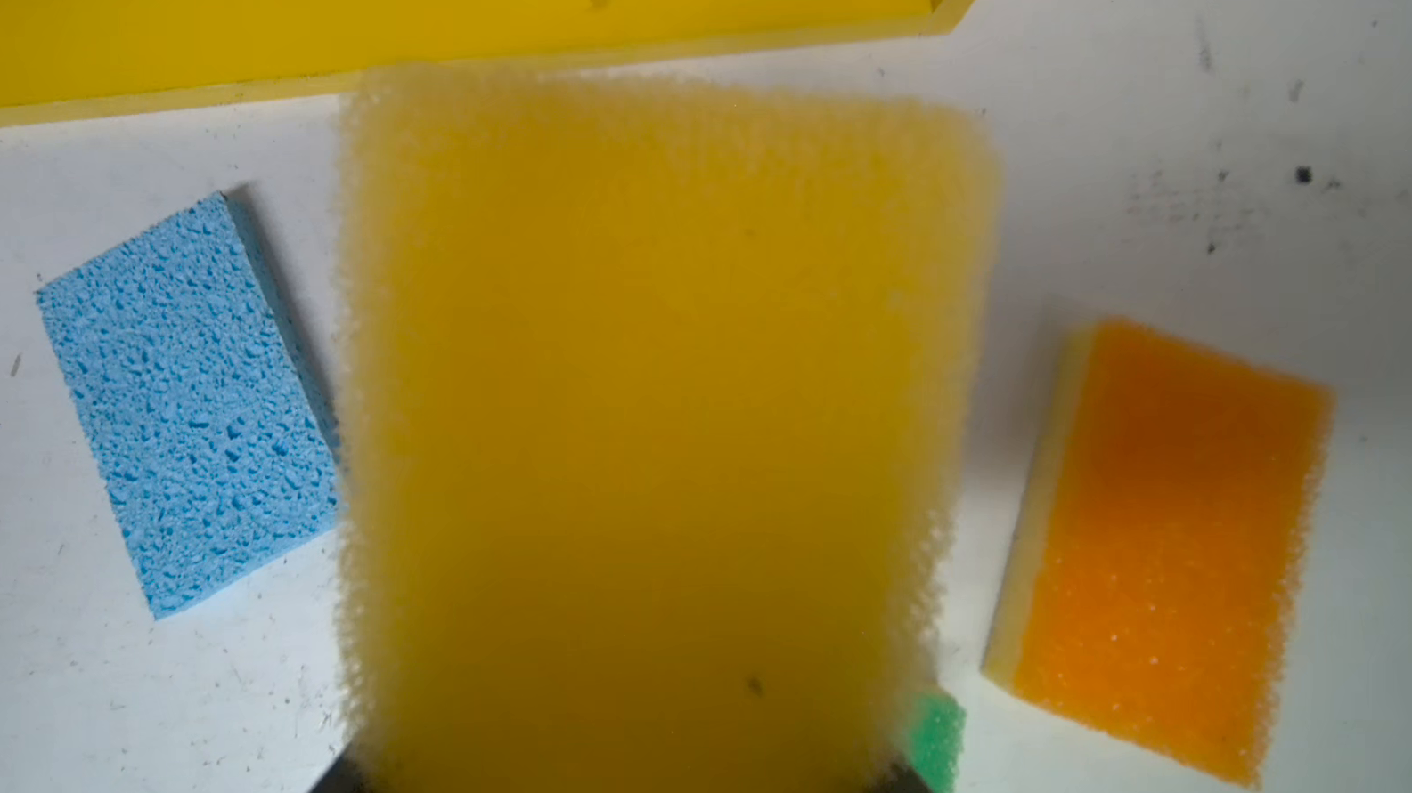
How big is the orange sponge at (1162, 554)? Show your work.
True span ≈ 11.2 cm
Opposite edges: (1117, 737), (1213, 352)
Span in pixels = √((1213 - 1117)² + (737 - 352)²) = 397 px
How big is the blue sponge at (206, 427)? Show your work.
True span ≈ 11.9 cm
Opposite edges: (129, 241), (262, 563)
Span in pixels = √((262 - 129)² + (563 - 241)²) = 348 px
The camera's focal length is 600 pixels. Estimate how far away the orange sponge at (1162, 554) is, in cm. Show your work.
Depth = focal length · true span / span in pixels = 600 · 11.2 / 397 = 16.9 cm
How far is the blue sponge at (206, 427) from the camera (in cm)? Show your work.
Depth = focal length · true span / span in pixels = 600 · 11.9 / 348 = 20.5 cm
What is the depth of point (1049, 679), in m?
0.18
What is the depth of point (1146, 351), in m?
0.19
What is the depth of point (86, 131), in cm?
23.7
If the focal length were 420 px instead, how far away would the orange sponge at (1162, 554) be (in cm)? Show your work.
Depth = focal length · true span / span in pixels = 420 · 11.2 / 397 = 11.8 cm
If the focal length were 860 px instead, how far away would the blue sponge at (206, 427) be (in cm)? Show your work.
Depth = focal length · true span / span in pixels = 860 · 11.9 / 348 = 29.4 cm
